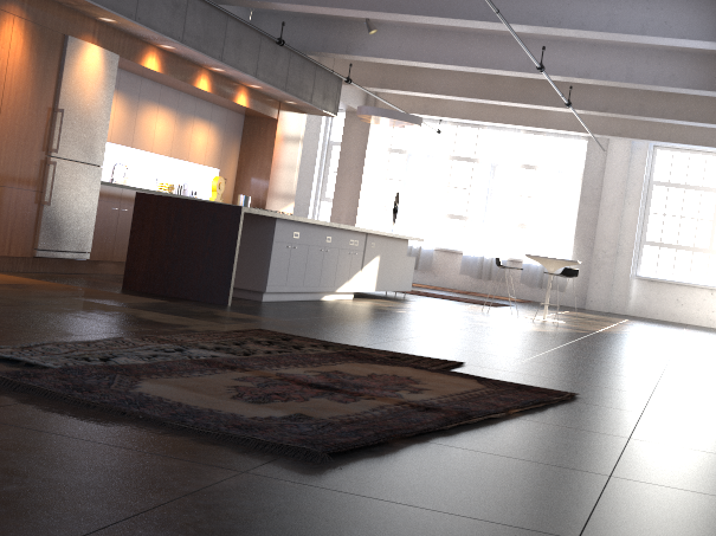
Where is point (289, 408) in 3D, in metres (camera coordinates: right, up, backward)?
(-0.29, -0.61, -4.58)

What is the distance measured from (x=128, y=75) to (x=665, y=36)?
645 centimetres

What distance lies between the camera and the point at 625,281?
22.3 meters

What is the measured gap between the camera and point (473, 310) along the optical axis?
1549cm

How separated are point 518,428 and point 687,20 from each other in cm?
749

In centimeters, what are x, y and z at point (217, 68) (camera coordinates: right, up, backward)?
(-178, 255, -1356)

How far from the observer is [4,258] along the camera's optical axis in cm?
1066

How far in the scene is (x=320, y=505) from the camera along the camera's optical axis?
10.4ft

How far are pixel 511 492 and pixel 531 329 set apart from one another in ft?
30.8

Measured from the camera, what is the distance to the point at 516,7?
1170cm

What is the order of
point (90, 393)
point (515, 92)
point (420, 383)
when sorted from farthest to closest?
point (515, 92)
point (420, 383)
point (90, 393)

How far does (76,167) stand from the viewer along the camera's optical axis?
11.3 m

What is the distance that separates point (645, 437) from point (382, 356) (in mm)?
2436

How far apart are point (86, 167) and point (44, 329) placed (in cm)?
527

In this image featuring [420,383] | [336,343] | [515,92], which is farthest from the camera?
[515,92]

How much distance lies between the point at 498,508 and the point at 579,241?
779 inches

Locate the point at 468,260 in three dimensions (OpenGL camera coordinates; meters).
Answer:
(2.45, 0.16, -23.23)

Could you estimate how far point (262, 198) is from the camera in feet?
52.9

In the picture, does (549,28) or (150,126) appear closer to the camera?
(549,28)

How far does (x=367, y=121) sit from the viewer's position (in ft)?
53.9

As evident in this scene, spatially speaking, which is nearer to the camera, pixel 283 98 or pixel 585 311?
pixel 283 98

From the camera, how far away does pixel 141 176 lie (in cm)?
1419

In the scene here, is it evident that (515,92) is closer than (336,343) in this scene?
No
